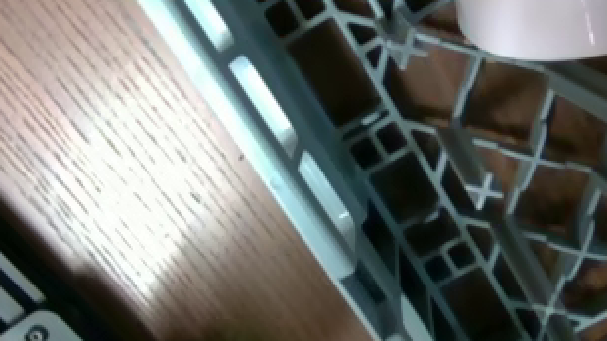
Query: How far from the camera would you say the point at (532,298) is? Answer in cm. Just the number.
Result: 24.5
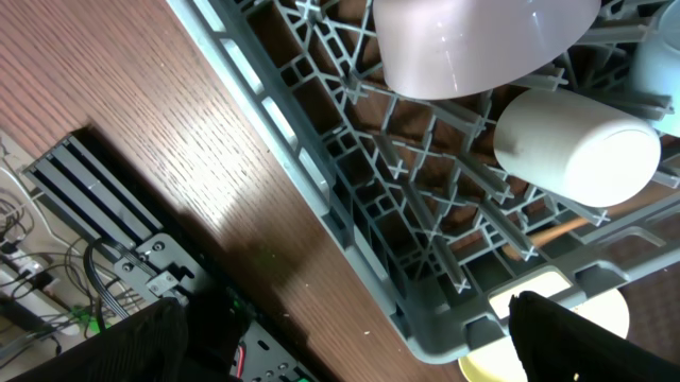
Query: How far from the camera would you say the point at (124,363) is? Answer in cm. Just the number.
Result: 7.1
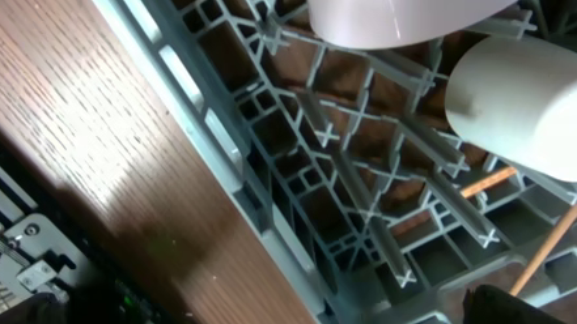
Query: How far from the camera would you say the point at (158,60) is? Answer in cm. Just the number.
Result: 19.2
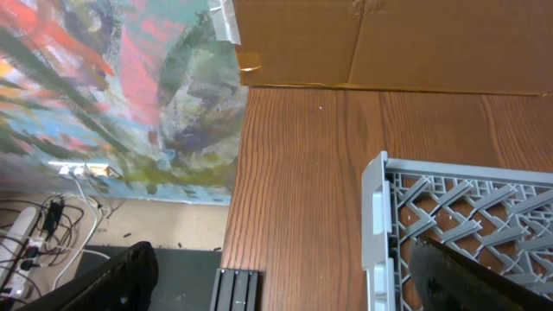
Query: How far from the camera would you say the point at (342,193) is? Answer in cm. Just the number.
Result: 45.8
